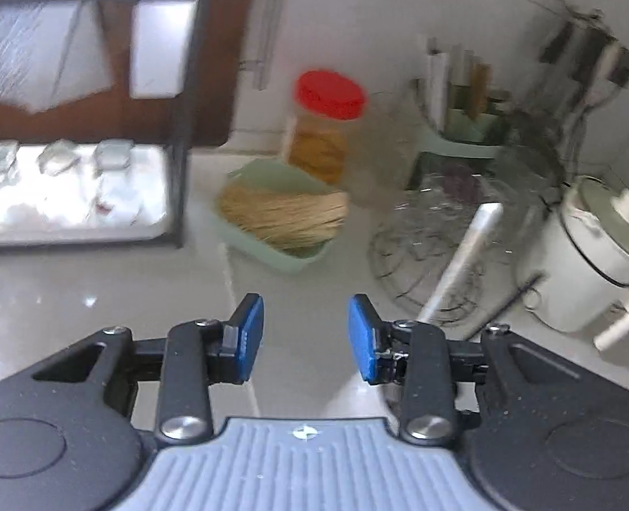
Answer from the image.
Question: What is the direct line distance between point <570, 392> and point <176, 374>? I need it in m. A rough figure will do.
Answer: 0.08 m.

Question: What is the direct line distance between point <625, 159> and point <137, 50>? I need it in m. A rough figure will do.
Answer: 1.23 m.

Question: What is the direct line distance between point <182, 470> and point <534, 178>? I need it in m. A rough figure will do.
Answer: 0.60 m.

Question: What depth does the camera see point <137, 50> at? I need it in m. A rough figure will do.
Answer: 0.29 m.

